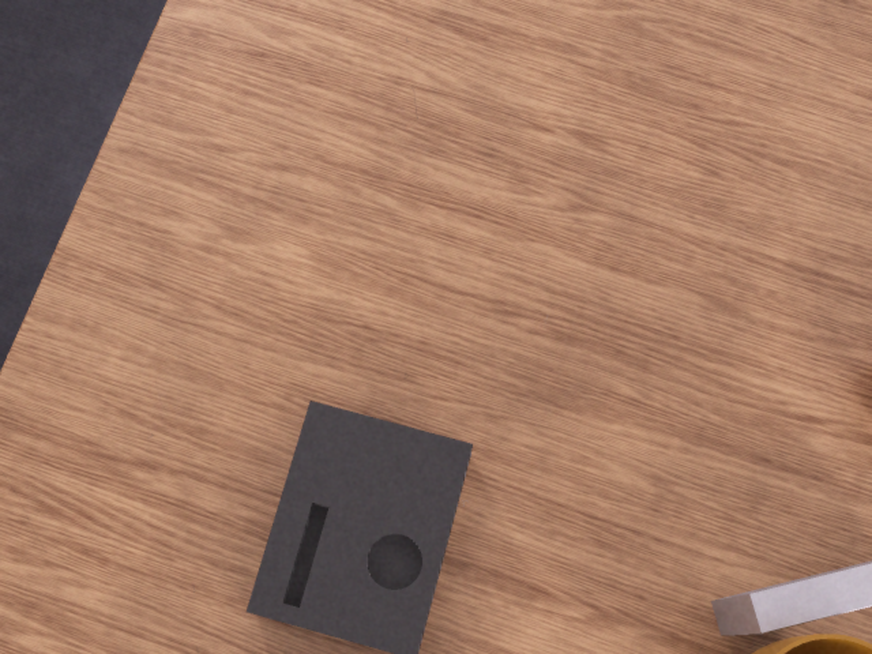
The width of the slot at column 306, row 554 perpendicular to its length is 0.010 meters.
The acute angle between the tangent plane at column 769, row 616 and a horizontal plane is 0°.
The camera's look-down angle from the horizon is 75°.
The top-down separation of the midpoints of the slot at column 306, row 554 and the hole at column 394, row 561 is 0.052 meters.
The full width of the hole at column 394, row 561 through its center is 0.032 meters.
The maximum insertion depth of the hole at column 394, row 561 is 0.007 meters.
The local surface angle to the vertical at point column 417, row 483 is 90°.
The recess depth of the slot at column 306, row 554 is 0.009 meters.
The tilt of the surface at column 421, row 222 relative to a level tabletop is 0°.
